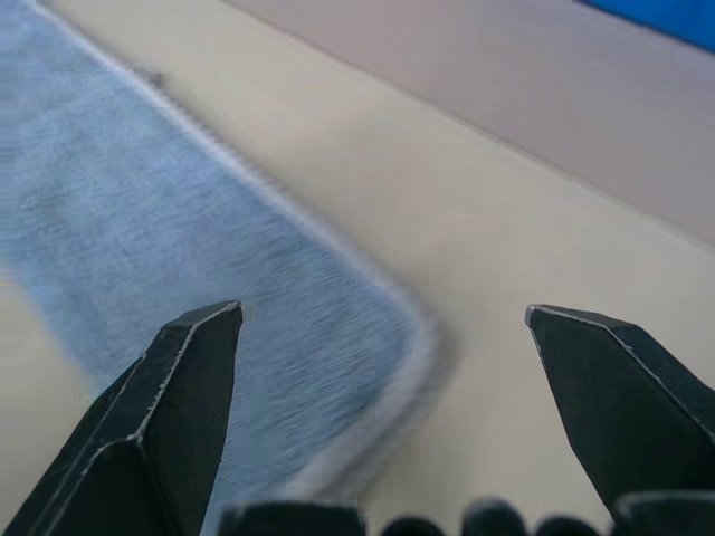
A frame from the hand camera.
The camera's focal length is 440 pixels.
Point (301, 350) — depth? Answer in a sentence.
=> The distance between the camera and point (301, 350) comes out to 16.3 cm.
Give the 3D distance separating point (141, 123) and point (251, 147). Tell me briefly.
=> From point (141, 123) to point (251, 147) it is 6.3 cm.
Depth of point (46, 163) from the viewer? Tell me briefly.
=> The z-distance from the camera to point (46, 163) is 21.5 cm.
What distance is there between point (66, 257) and point (587, 424)? Answer in a sentence.
=> A string stretched from point (66, 257) to point (587, 424) would measure 19.9 cm.
Say whether point (251, 147) is located less than 40 cm from the camera that shot this. Yes or no?
=> yes
Check whether point (66, 257) lies at a greater depth than point (141, 123). Yes or no?
=> no
What's the distance from my viewpoint to point (323, 324)? Tell me briefly.
=> Point (323, 324) appears at a camera distance of 16.8 cm.
